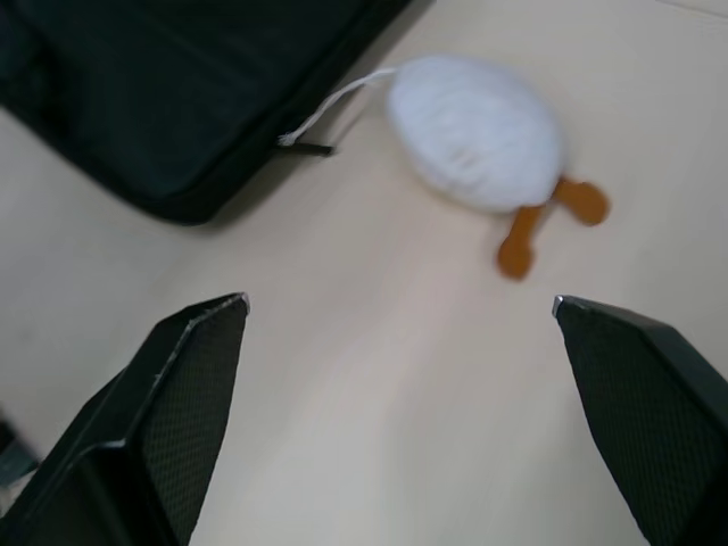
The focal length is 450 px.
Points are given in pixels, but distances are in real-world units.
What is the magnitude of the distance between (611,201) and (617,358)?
0.431ft

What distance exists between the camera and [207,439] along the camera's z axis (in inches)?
2.91

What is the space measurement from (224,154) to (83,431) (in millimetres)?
167

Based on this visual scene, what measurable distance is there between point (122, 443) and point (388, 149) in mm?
188

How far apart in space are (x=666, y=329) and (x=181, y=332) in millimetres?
82

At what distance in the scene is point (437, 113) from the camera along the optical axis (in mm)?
202

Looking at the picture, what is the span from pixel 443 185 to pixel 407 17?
0.387ft

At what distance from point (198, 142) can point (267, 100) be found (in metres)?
0.038

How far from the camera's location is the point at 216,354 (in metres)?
0.080

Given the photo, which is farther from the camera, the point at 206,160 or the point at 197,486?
the point at 206,160

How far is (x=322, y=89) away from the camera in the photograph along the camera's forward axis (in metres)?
0.230

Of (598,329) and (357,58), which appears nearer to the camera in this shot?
(598,329)

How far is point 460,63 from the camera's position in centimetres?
21.2

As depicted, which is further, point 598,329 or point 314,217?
point 314,217

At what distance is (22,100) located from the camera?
0.793 ft

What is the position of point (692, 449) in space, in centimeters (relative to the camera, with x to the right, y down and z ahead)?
(4.6, 2.5, 6.1)

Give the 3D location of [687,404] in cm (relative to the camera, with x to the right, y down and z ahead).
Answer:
(4.6, 1.9, 6.2)

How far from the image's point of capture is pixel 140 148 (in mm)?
209

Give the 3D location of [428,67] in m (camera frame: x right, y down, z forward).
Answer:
(0.031, -0.097, 0.212)

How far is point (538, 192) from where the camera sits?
0.193m

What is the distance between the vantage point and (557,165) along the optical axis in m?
0.196
